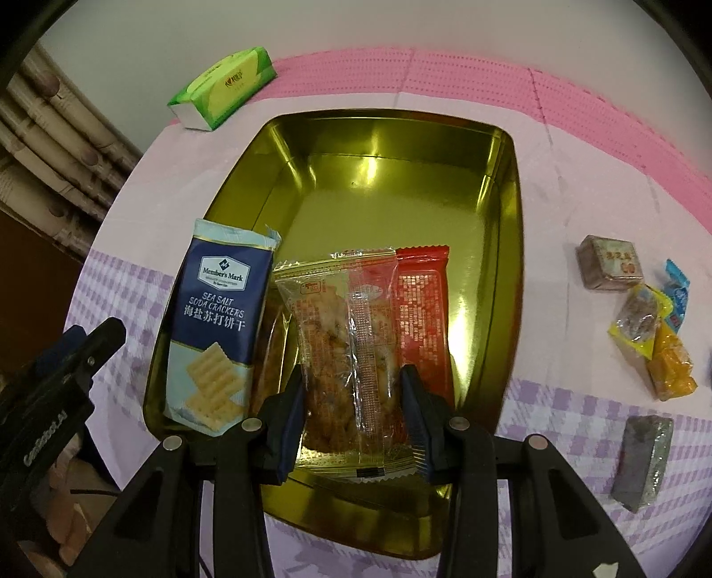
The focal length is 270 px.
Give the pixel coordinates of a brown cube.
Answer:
[609,262]

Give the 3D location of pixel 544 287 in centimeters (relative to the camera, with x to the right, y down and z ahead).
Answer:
(12.0, -1.0, 14.5)

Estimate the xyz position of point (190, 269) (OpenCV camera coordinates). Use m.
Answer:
(-0.091, -0.019, 0.132)

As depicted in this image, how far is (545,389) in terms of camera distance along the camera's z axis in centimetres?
12.7

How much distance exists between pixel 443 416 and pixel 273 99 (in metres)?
0.37

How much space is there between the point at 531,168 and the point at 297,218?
0.19 m

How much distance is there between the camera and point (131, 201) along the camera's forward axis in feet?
0.90

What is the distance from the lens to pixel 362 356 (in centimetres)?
11.1

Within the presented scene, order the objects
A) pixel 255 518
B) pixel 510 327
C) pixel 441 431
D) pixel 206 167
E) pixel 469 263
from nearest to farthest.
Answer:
pixel 255 518 < pixel 441 431 < pixel 510 327 < pixel 469 263 < pixel 206 167

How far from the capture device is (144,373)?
0.18 m

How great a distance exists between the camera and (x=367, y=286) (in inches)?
4.75

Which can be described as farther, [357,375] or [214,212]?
[214,212]

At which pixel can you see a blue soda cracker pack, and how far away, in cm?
(218, 320), 13.0 cm

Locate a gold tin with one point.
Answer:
(507, 231)

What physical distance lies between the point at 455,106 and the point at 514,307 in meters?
0.22

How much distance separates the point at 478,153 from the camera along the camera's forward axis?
156mm

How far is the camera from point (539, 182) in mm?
165

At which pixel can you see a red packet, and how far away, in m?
(422, 311), 0.142 m

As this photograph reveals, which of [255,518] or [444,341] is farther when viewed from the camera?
[444,341]

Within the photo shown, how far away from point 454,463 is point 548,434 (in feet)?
0.35

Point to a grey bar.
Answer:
[641,462]

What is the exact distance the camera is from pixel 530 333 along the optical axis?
139mm
